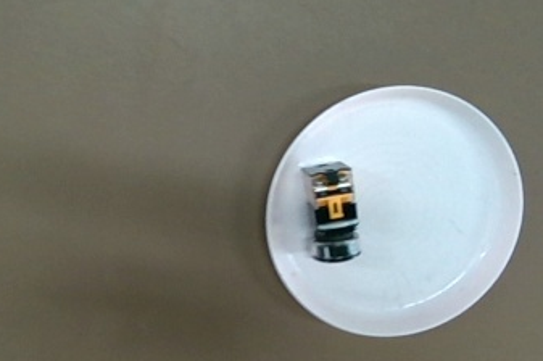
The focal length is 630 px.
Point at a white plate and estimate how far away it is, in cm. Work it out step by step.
Location: (435, 174)
Edge pixels: (302, 303), (487, 118)
Size in the image = sqrt((487 - 302)^2 + (303 - 118)^2) = 262 px
Actual size ≈ 18.6 cm
Distance = focal length * actual size / size in the image = 630 * 18.6 / 262 = 44.7 cm
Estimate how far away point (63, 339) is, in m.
0.491
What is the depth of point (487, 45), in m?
0.439
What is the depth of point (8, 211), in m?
0.466
